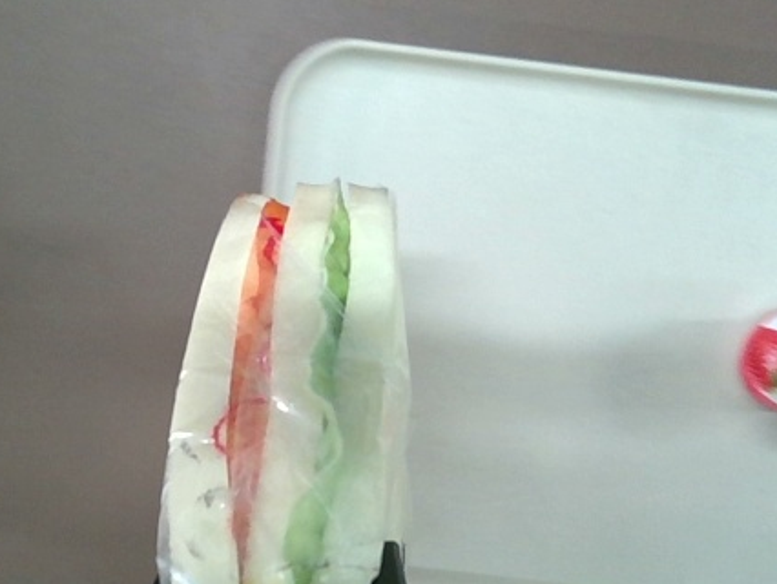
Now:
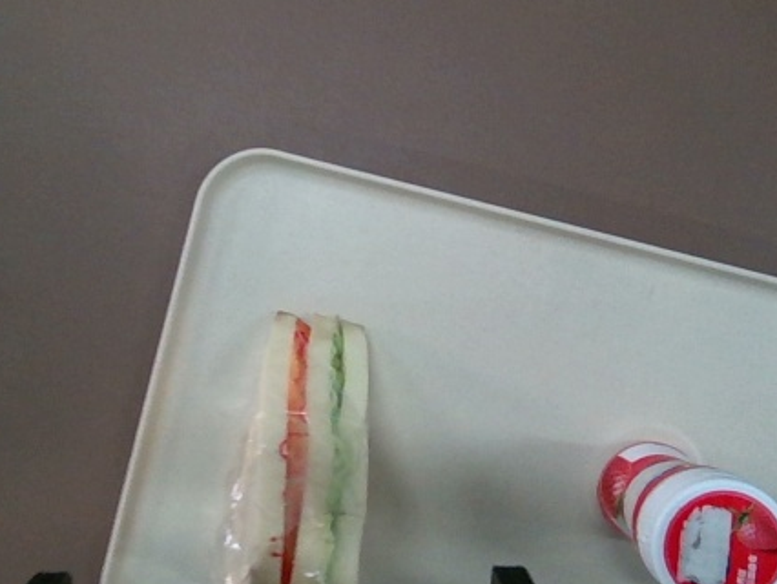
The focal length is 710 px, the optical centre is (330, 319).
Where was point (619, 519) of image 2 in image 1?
[776, 392]
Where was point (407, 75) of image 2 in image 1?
out of view
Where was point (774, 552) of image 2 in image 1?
out of view
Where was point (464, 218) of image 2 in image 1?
[575, 90]
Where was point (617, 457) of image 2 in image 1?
[761, 328]
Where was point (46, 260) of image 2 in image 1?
[110, 203]
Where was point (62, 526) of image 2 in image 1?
hidden
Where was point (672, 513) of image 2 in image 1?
out of view
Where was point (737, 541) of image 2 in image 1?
out of view
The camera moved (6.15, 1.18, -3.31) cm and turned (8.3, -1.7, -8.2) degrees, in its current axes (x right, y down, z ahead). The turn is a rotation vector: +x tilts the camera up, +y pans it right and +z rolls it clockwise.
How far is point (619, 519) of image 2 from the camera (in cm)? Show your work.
In image 1: (776, 392)
Lens distortion: small
Corrected for the turn = (776, 392) rotated by (-8.3, 1.7, 8.2) degrees = (798, 569)
Disparity in x = 798 - 619 = 179 px
Pixels from centre = 798 - 330 = 468 px
Depth = (focal length * move right - pixels from centre * move ahead) / disparity = (710 * 6.15 - 468 * (-3.31)) / 179 = (4366.5 - (-1549.08)) / 179 = 5915.58 / 179 = 33.0 cm
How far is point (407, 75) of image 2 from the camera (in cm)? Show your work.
In image 1: out of view, so can't triangulate
Depth ~ 35.7 cm
